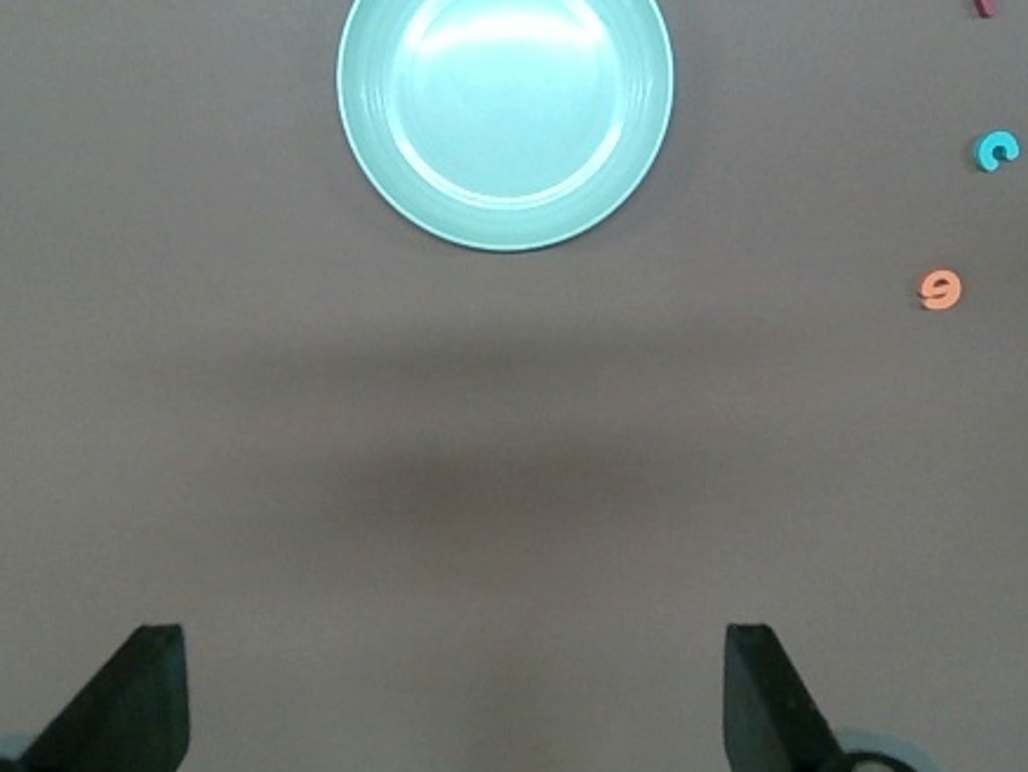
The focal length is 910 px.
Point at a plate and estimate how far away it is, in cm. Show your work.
Position in the image: (504, 67)
Opposite edges: (337, 80), (671, 80)
Apparent size = 671 - 337 = 334 px
Physical size: about 19.6 cm
Distance = focal length * physical size / apparent size = 910 * 19.6 / 334 = 53.4 cm
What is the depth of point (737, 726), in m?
0.138
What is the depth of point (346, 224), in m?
0.569
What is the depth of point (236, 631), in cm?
61.4
